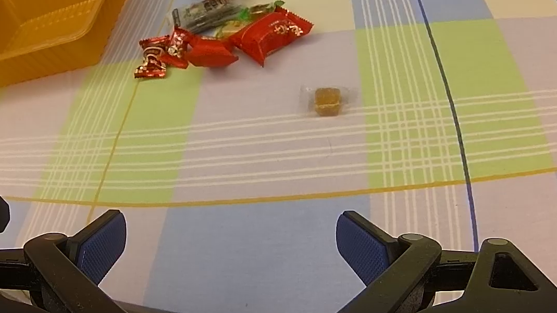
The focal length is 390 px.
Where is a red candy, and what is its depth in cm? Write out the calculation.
Position in the image: (277, 29)
Edge pixels: (260, 17), (282, 47)
Span in the image = sqrt((282 - 260)**2 + (47 - 17)**2) = 37 px
Real span ~ 3.5 cm
Distance = focal length * real span / span in the image = 390 * 3.5 / 37 = 36.9 cm
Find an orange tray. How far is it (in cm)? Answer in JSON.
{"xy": [51, 22], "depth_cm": 55.0}
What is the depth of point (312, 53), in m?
0.35
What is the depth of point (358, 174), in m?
0.27
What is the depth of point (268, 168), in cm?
29.2
